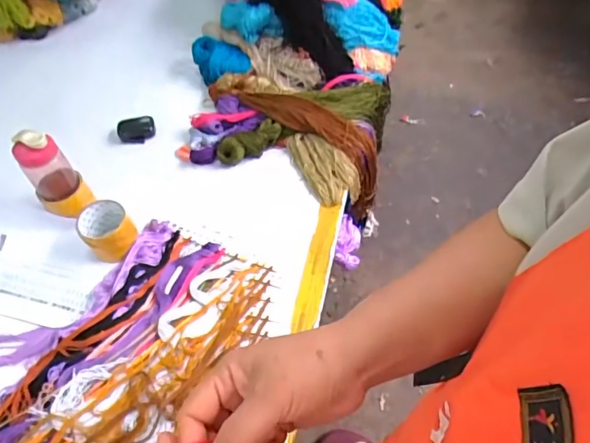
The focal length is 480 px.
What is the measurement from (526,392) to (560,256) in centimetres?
9.0

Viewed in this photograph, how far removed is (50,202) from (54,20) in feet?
2.367

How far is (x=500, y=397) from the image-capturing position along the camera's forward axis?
0.236 m

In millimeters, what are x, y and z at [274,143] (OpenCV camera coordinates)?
(-41, -160, 976)

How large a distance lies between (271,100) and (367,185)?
0.873 ft

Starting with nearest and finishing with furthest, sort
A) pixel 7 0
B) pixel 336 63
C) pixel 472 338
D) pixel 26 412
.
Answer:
pixel 472 338
pixel 26 412
pixel 336 63
pixel 7 0

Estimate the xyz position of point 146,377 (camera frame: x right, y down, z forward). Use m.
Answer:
(-0.207, 0.218, 0.663)

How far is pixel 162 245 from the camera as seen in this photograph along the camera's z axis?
2.751ft

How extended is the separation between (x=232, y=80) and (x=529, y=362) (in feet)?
3.037

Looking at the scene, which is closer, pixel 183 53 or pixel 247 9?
pixel 247 9

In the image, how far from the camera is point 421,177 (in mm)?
1786

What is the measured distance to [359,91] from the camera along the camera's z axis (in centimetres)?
102.7

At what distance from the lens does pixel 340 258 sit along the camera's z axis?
1.298m

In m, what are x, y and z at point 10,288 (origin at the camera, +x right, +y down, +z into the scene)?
(-0.499, 0.118, 0.832)

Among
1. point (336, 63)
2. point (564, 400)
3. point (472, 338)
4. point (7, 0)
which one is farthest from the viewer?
point (7, 0)

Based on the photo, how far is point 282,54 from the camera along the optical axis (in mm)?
1063

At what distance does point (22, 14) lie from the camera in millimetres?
1249

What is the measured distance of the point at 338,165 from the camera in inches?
36.65

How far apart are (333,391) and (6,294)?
735mm

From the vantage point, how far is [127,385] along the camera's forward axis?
25.81 inches

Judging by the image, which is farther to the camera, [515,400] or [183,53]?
[183,53]

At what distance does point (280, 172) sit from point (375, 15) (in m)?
0.454

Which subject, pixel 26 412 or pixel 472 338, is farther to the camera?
pixel 26 412
